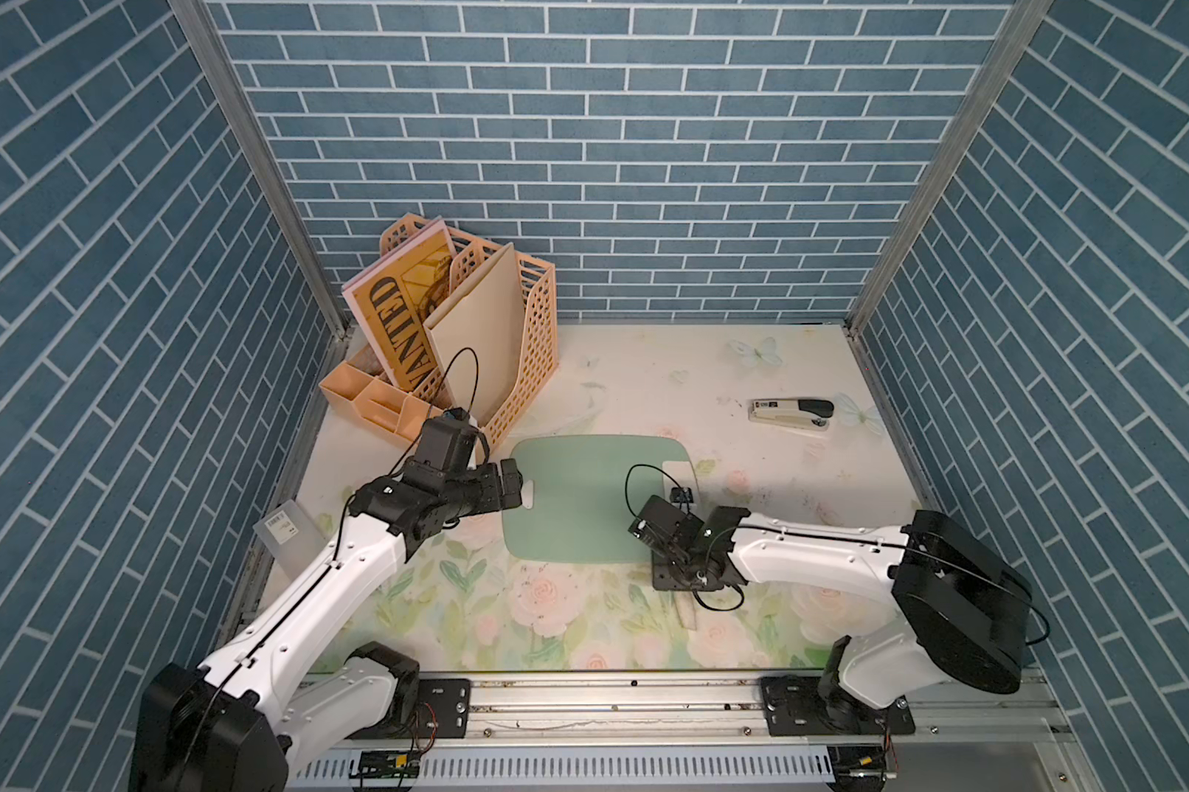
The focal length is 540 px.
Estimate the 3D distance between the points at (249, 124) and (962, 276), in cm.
122.9
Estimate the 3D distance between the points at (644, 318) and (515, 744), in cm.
85.3
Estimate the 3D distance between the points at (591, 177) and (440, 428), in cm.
58.7
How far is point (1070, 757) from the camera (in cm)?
73.2
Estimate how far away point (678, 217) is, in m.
1.061
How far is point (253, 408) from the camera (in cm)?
93.9
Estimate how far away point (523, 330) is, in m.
0.944
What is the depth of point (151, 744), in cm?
39.5
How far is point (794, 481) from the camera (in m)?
0.990
